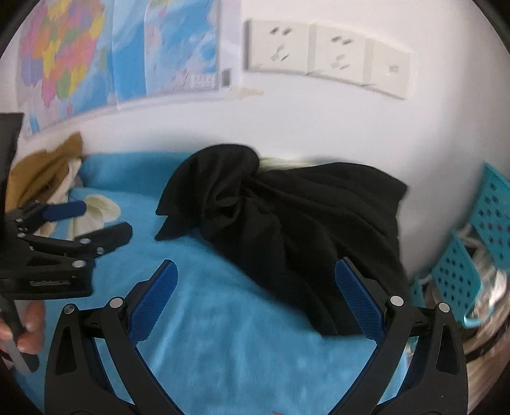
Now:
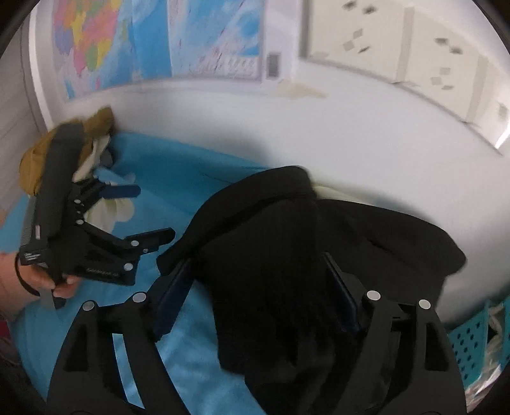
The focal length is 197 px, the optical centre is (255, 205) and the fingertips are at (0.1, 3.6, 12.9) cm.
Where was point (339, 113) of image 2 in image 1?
[273, 103]
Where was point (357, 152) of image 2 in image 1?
[290, 127]
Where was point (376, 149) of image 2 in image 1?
[302, 122]
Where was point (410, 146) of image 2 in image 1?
[326, 113]
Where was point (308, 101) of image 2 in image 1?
[251, 99]
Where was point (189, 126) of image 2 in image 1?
[162, 134]
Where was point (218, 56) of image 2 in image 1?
[186, 75]
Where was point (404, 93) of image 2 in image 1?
[315, 78]
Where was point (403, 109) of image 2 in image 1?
[316, 90]
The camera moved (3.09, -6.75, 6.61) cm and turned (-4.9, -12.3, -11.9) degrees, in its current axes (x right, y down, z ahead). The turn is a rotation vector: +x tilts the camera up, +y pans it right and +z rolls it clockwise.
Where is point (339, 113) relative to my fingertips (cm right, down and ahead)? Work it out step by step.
Same point in image 1: (273, 103)
Lens distortion: too large to triangulate
Estimated depth ≈ 17.3 cm
Right of the camera ≈ 8.6 cm
Down from the camera ≈ -9.4 cm
Offset = (right, down, depth) - fingertips = (8.6, -9.4, 17.3) - (0.1, 3.6, 12.9) = (8.5, -13.0, 4.4) cm
Is that point where the fingertips would close? no
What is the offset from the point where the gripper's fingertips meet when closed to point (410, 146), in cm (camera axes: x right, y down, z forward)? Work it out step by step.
Same point in image 1: (326, 113)
Lens distortion: large, but it mostly cancels out here
With the camera's turn undone = (326, 113) rotated by (4.9, 12.3, 11.9) degrees = (407, 103)
Shift in y = 103 - 146 = -43 px
Pixels from centre = 103 - 205 = -102 px
Depth = (focal length · move down - pixels from centre · move ahead) / shift = (197 · (-6.75) - (-102) · 6.61) / (-43) = (-1329.75 - (-674.22)) / (-43) = -655.53 / (-43) = 15.2 cm
Right of the camera ≈ 16.3 cm
Down from the camera ≈ -6.2 cm
Offset = (right, down, depth) - fingertips = (16.3, -6.2, 15.2) - (0.1, 3.6, 12.9) = (16.2, -9.8, 2.3) cm
Is that point where the fingertips would close? no
